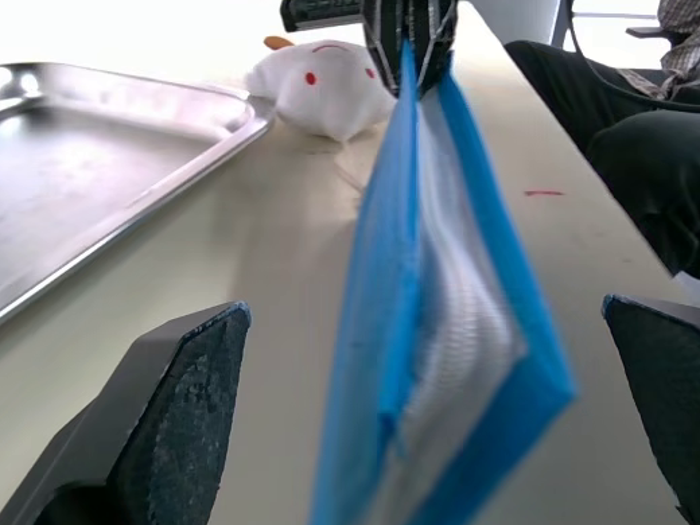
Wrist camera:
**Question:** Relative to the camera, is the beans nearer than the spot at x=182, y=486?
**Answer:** No beans visible.

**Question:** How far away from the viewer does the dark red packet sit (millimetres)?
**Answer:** Dark red packet not found.

**Question:** Tell me the distance from the viewpoint to the spot at x=536, y=131. (in millimetres)
**Answer:** 342

**Question:** From the camera, how far is the spot at x=679, y=143 (millimetres)?
**Answer:** 592

**Question:** Is a small white plush toy visible?
**Answer:** Yes.

